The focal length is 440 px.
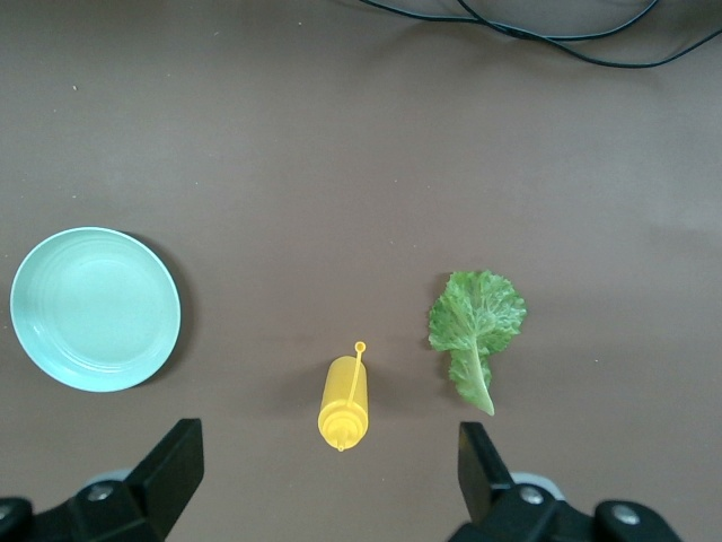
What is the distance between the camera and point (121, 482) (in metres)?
0.111

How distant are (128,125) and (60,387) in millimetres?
339

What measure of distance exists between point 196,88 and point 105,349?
33.6 centimetres

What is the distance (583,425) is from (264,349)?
0.425m

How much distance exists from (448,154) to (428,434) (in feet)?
1.162

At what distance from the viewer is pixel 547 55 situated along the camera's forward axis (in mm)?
509

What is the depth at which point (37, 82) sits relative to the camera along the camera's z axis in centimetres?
50.5

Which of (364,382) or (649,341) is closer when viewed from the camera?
(364,382)

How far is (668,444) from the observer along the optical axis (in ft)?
1.876

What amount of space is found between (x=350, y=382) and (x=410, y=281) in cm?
15.1

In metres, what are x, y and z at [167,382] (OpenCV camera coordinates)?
(-0.249, 0.139, 0.551)

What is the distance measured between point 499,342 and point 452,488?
0.207 meters

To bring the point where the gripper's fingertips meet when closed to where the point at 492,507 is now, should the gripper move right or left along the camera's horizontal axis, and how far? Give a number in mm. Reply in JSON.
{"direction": "right", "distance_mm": 43}

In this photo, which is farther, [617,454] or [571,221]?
[617,454]

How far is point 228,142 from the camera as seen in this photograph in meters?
0.516

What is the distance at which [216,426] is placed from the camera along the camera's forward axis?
0.559m

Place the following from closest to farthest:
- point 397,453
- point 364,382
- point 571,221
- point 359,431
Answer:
point 359,431 → point 364,382 → point 571,221 → point 397,453

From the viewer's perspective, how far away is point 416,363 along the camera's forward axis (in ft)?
1.814

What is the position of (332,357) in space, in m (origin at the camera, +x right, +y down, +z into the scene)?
(-0.039, 0.106, 0.550)

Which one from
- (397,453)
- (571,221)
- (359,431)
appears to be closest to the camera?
(359,431)

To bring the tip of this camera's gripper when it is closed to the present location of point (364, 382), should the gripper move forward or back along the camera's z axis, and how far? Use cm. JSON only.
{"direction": "forward", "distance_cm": 32.8}

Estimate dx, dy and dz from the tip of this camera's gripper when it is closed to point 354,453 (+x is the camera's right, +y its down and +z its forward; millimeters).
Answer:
(-1, 175, 402)

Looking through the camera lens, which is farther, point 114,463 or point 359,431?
point 114,463

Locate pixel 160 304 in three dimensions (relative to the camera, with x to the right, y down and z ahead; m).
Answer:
(-0.247, 0.038, 0.529)

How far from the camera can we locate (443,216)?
0.530 meters

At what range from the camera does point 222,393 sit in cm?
55.3

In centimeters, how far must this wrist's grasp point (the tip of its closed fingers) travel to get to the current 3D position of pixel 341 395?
26.9
